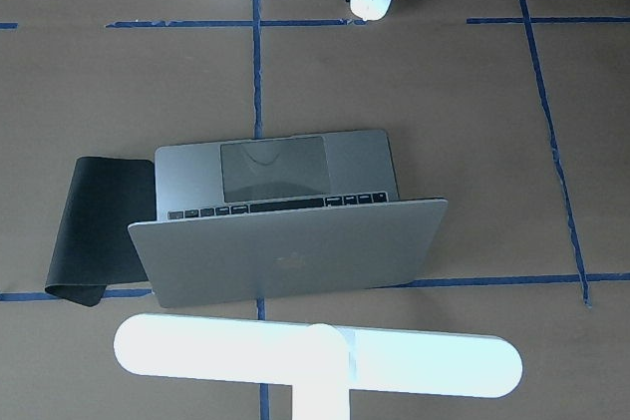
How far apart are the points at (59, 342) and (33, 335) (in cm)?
3.3
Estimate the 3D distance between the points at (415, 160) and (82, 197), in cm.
43.1
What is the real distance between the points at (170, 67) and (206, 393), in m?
0.451
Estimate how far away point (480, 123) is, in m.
0.947
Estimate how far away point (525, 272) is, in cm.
85.6
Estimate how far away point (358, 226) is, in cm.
67.7
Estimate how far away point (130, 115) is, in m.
0.925
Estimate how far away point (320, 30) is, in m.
1.001
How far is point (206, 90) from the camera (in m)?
0.951
